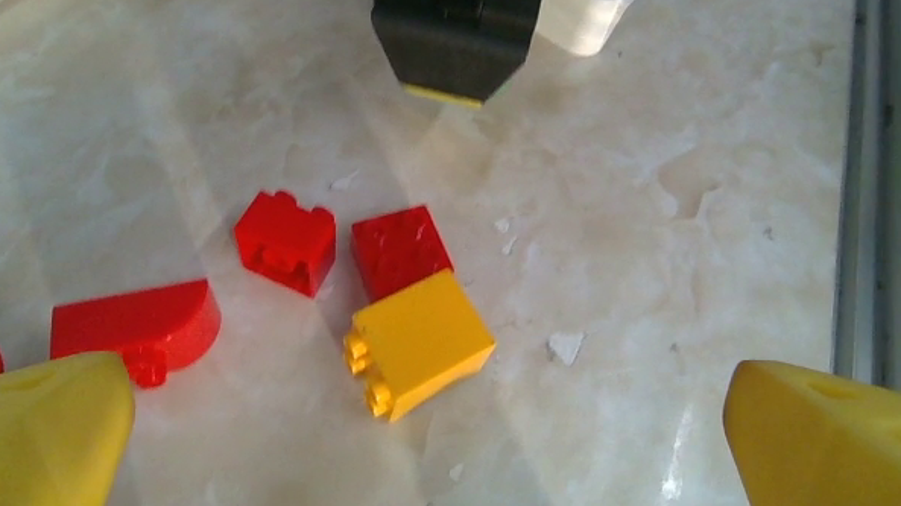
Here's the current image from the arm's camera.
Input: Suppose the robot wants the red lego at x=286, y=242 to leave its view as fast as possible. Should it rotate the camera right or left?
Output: right
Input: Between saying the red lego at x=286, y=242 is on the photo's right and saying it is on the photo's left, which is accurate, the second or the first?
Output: the second
